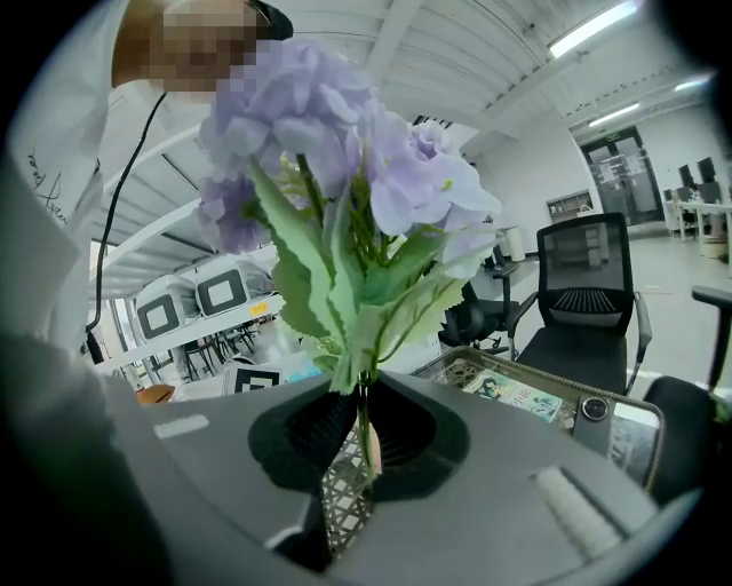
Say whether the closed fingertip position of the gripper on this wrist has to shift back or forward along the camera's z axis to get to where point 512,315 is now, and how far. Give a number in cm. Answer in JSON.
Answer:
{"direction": "forward", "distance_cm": 53.3}

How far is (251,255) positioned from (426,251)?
714 millimetres

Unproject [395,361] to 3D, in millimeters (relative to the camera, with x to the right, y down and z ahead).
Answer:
(107, 294, 661)

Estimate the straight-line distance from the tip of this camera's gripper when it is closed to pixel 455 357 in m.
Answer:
0.48

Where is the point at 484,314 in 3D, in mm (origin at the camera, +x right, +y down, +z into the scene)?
(665, 151, 882)

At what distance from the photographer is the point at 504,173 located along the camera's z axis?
221.1 cm

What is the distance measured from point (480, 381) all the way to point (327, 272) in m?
0.48

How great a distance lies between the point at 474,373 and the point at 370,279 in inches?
18.84

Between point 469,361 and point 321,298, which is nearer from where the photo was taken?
point 321,298

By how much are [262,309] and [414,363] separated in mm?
593

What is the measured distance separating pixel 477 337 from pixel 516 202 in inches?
115.67

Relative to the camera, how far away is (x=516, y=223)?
2403 mm

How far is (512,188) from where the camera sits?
7.263ft

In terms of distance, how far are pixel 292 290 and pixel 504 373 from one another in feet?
1.70

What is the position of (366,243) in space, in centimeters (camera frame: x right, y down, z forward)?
(-0.1, -2.1, 8.1)

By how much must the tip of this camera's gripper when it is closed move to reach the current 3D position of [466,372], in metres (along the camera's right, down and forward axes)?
(0.269, 0.175, 0.297)

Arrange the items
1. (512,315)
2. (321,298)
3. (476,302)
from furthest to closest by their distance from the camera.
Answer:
(476,302) → (512,315) → (321,298)

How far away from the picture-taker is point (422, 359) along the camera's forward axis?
26.47 inches

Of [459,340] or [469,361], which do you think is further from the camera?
[459,340]

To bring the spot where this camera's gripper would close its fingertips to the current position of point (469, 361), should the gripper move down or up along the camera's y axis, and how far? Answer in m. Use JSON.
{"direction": "down", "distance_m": 0.159}

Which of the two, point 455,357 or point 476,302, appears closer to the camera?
point 455,357

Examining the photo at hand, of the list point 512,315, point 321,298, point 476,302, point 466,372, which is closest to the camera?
point 321,298

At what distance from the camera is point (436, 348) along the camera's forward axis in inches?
27.59

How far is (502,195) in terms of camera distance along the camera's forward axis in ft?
7.93

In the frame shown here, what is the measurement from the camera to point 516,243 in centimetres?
251.1

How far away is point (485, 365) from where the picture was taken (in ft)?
1.32

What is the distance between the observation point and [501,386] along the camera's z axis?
0.32 metres
